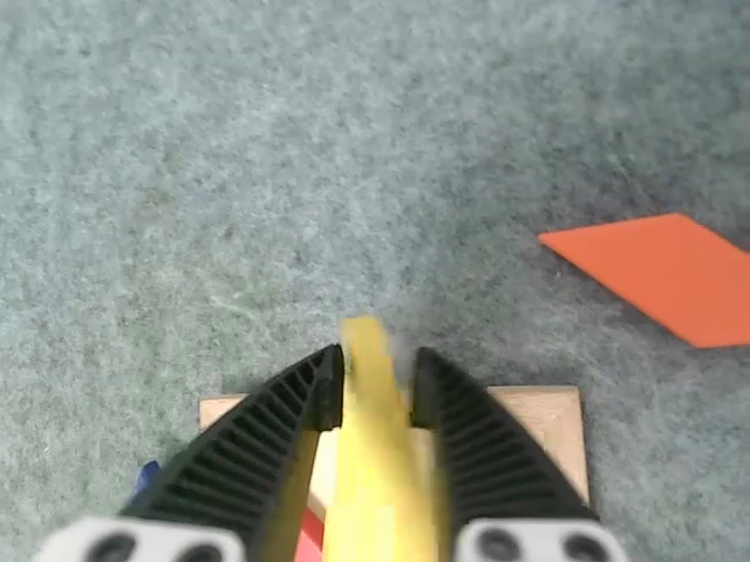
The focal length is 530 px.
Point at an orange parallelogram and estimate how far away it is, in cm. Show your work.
Position in the image: (662, 275)
Edges: (634, 306), (685, 215)
Apparent span = √((685 - 634)² + (306 - 215)²) = 104 px
Physical span ≈ 2.6 cm
Distance from the camera = focal length × physical span / apparent span = 530 × 2.6 / 104 = 13.2 cm
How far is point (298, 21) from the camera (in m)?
0.185
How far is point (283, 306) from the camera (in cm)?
18.5
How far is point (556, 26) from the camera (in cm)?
15.4
